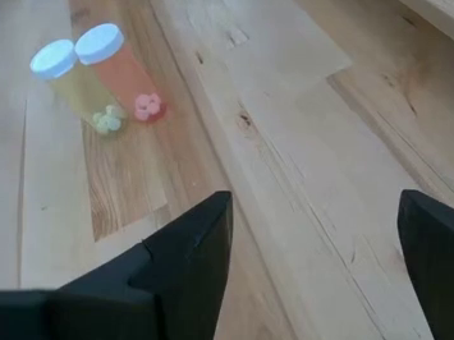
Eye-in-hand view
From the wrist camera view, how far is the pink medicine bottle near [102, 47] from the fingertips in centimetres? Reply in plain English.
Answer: I'd put it at 16.9 centimetres.
